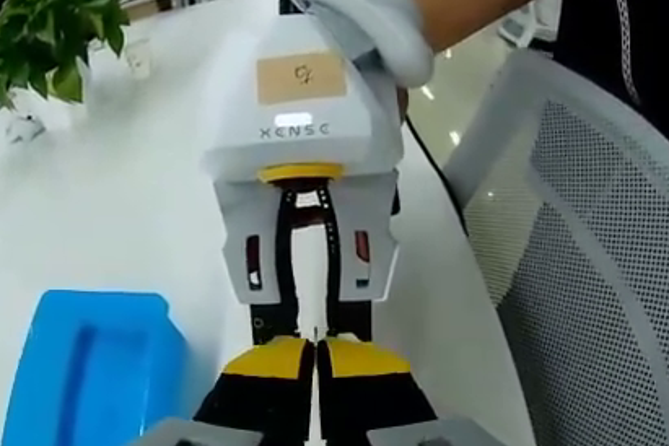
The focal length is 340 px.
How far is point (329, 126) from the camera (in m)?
0.09
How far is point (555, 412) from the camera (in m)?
0.17
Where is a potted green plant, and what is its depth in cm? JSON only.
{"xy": [33, 51], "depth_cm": 38.9}
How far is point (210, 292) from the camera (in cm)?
26.5
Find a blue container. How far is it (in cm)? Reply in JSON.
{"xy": [101, 365], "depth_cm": 20.6}
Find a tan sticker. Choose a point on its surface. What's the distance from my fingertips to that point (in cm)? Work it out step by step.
Where the fingertips would meet: at (323, 344), depth ≈ 11.6 cm
Tan sticker: at (311, 75), depth ≈ 9.4 cm
Forward = object depth − fingertip depth = 9.4 − 11.6 = -2.2 cm
Right of the fingertips ≈ -0.4 cm
Down from the fingertips ≈ -8.9 cm
Straight-line distance = √(forward² + right² + down²) = √((-2.2)² + (-0.4)² + (-8.9)²) = 9.2 cm
